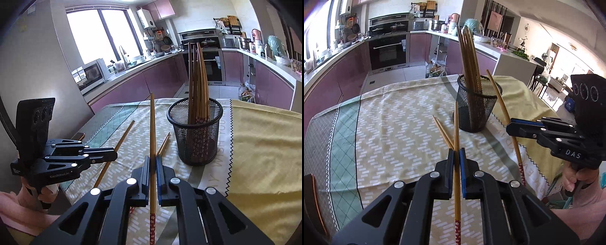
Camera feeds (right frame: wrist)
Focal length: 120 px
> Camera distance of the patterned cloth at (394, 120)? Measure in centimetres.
23.6
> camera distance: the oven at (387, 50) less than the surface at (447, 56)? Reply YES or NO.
NO
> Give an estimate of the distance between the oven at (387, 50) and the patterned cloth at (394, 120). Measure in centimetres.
228.4
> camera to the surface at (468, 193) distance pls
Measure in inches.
2.6
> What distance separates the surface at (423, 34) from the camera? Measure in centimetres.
174.3
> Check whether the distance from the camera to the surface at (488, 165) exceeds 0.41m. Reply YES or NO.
NO
